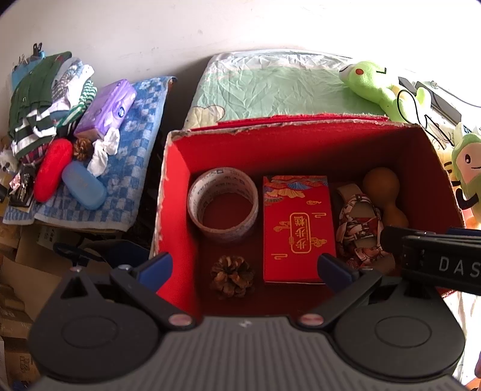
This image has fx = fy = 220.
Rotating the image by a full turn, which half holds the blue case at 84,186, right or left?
left
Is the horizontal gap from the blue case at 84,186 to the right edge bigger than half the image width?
yes
